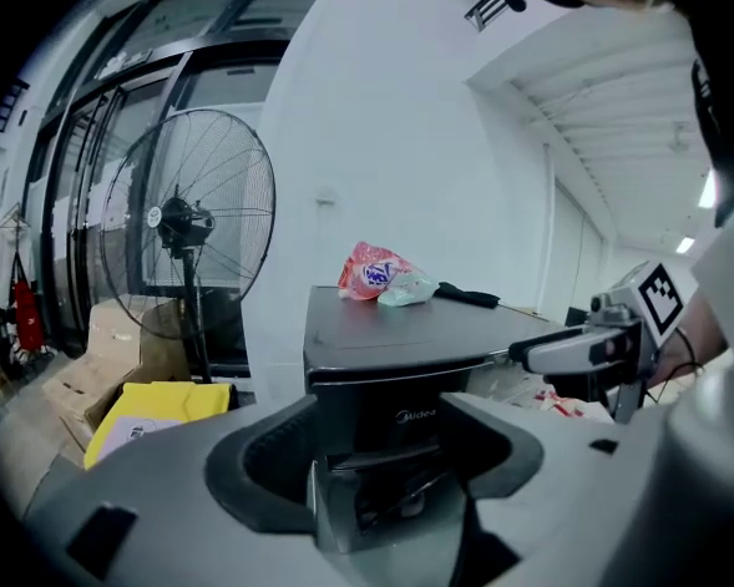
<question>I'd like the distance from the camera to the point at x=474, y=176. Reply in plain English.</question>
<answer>It's 100.2 centimeters away.</answer>
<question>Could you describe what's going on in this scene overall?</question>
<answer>This is a wide-angle view from a gripper facing a dark Midea appliance with a crumpled red and pale plastic package on top. A large black fan stands on the left near dark-framed glass doors, with cardboard boxes and something bright yellow beside it. On the right, another gripper-like device with a black-and-white square marker is visible in a white-walled room.</answer>
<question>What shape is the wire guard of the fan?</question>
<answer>The fan's wire guard is round.</answer>
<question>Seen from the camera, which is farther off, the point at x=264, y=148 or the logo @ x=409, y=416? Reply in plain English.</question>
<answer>The point at x=264, y=148 is deeper.</answer>
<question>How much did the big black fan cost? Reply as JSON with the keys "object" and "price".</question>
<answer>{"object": "big black fan", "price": "can't tell from the photo"}</answer>
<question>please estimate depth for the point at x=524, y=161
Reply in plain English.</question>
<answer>111.1 centimeters, roughly.</answer>
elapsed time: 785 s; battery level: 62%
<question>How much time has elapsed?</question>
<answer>The elapsed time is 785 s.</answer>
